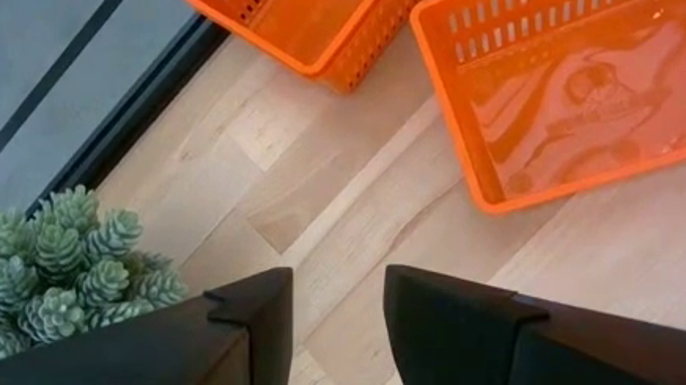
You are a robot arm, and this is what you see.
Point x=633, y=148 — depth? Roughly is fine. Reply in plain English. The camera's distance to point x=633, y=148 comes out to 0.26 m.
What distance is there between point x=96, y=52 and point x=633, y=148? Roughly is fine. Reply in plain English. Point x=96, y=52 and point x=633, y=148 are 1.45 m apart.
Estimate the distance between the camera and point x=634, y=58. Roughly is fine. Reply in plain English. The camera sees point x=634, y=58 at a depth of 0.27 m.
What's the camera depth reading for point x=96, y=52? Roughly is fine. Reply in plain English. The depth of point x=96, y=52 is 1.38 m.
